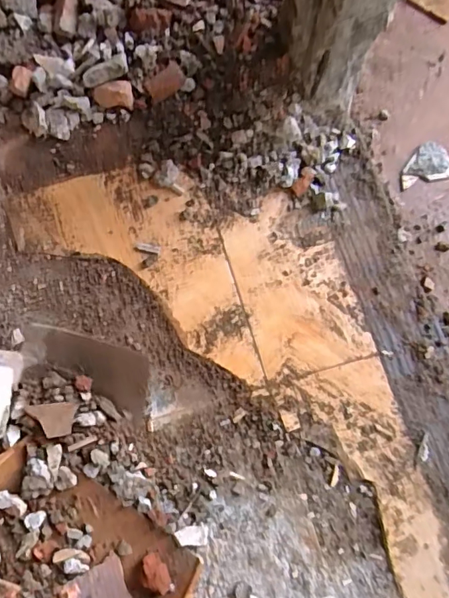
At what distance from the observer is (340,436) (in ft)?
2.735

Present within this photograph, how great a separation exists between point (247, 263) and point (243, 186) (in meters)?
0.152

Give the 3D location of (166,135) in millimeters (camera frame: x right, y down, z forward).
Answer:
(-116, -313, 948)

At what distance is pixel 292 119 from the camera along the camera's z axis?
36.05 inches

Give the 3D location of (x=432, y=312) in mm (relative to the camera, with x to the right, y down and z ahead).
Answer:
(365, 27, 896)

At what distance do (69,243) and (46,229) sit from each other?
5.2 centimetres

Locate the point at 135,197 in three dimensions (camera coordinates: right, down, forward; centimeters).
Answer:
(-17.3, -19.3, 92.8)

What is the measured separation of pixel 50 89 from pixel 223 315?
1.807 feet

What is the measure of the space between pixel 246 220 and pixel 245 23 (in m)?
0.358

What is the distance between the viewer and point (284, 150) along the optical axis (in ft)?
3.075

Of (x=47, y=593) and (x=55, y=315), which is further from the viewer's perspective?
(x=55, y=315)

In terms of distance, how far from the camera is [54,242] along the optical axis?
89.8cm

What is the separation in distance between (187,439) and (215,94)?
0.640 meters

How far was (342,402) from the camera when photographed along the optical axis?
2.780 ft

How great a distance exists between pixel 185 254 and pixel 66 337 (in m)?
0.270

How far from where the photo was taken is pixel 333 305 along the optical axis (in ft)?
2.928

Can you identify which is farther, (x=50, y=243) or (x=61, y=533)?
(x=50, y=243)

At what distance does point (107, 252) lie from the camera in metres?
0.898

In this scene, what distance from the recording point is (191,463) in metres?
0.817

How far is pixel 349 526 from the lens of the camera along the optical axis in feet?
2.634

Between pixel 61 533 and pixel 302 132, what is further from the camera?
pixel 302 132
